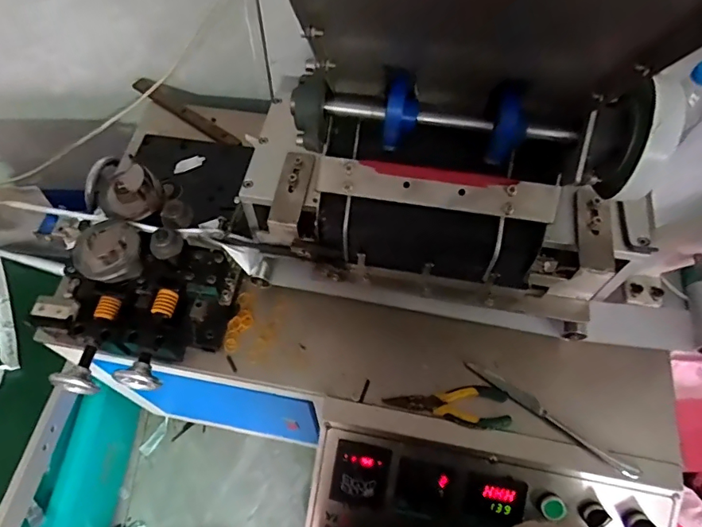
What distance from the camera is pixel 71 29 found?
85.4cm

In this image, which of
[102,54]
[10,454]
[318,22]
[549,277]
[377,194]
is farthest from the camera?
[102,54]

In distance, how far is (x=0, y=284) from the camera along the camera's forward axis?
2.826 feet

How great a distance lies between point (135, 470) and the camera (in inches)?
44.21

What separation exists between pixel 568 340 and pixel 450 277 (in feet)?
0.60

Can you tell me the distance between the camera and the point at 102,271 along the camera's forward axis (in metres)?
0.62

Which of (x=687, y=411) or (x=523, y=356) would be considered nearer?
(x=523, y=356)

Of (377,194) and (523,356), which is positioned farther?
(523,356)

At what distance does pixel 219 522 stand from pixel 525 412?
0.81 m

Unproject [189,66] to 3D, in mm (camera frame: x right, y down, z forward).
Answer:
(-309, -373, 930)

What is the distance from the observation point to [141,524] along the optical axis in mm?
1065

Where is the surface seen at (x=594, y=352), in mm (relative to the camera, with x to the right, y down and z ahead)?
(319, 120, 662)

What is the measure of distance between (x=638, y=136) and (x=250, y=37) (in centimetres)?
66.3

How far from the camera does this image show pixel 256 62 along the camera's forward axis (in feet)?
2.99

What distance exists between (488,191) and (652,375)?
352 mm

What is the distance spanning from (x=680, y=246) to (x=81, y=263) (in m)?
0.79

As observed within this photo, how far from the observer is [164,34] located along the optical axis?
88.2cm

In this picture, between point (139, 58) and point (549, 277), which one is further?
point (139, 58)

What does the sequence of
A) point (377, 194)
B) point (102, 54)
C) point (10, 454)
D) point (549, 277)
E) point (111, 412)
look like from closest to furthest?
point (377, 194)
point (549, 277)
point (10, 454)
point (102, 54)
point (111, 412)

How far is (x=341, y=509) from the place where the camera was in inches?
24.75

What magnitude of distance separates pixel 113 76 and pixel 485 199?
2.541 feet

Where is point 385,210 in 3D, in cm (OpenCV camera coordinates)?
(3.9, -6.0, 57.5)

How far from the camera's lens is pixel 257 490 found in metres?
1.11
